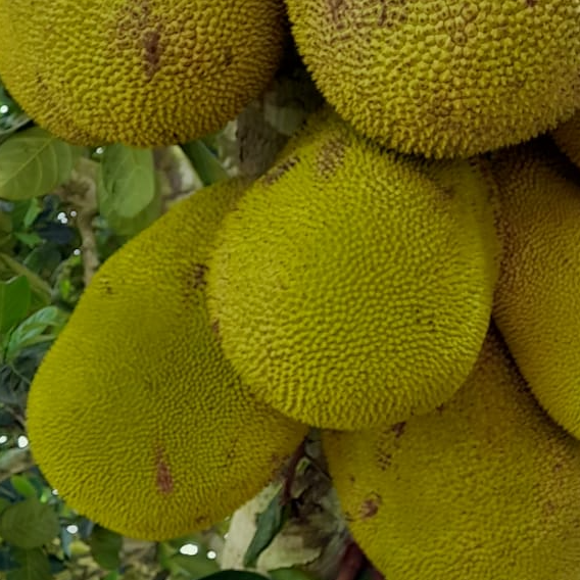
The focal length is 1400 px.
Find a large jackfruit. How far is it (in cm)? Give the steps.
Position in the image: (153, 391)
Edge pixels: (150, 538), (162, 216)
Apparent size = sqrt((162 - 150)**2 + (538 - 216)**2) = 322 px
Physical size ~ 30.0 cm
Distance from the camera = focal length * physical size / apparent size = 1400 * 30.0 / 322 = 130.4 cm
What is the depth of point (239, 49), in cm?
124.0
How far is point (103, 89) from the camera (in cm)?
120.8
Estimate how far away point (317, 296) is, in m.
1.18
